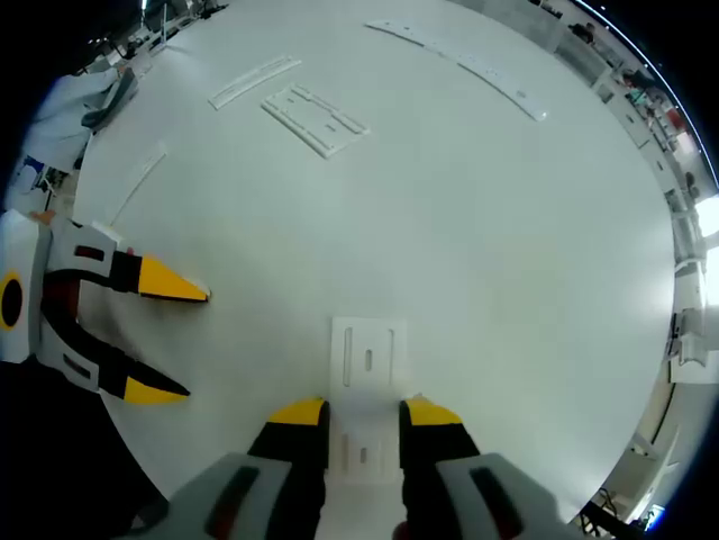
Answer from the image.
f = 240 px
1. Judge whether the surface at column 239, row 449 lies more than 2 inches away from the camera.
Yes
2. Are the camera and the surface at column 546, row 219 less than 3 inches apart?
No
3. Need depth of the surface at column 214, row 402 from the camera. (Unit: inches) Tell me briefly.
Close to 4.7 inches.
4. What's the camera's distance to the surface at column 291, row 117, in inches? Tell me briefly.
Close to 5.9 inches.
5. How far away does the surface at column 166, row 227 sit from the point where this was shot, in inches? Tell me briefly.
5.3 inches, roughly.
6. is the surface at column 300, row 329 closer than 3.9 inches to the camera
No
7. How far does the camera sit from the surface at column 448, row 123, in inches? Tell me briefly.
Looks like 5.9 inches.
